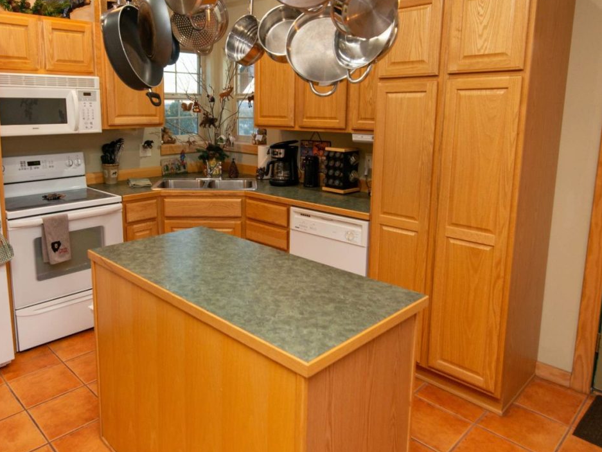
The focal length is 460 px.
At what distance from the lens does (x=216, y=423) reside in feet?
4.93

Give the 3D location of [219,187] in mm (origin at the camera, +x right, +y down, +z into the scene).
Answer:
(-734, -348, 3984)

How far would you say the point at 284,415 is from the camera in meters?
1.28

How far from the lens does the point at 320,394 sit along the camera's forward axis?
1270mm

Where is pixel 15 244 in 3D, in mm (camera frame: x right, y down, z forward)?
(-1742, 115, 2622)

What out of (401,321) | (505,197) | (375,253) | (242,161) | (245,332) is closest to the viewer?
(245,332)

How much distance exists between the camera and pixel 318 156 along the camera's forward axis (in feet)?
11.9

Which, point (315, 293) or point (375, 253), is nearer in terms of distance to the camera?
point (315, 293)

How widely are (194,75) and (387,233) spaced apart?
2551 millimetres

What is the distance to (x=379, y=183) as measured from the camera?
9.06 ft

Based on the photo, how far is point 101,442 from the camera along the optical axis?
2172 millimetres

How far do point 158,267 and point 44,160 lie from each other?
2.04 meters

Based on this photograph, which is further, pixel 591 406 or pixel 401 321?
pixel 591 406

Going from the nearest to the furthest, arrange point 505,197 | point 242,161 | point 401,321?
point 401,321, point 505,197, point 242,161

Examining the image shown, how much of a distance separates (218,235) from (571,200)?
6.31ft

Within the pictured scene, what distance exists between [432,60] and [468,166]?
58 cm

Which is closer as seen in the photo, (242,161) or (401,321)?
(401,321)

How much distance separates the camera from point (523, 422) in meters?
2.60

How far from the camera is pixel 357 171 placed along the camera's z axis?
135 inches

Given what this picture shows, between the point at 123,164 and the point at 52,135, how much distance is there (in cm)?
67

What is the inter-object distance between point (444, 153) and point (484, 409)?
4.50 ft

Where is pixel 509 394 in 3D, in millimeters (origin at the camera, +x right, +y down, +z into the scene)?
(1073, 871, 2705)

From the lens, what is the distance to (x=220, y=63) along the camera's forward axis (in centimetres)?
419
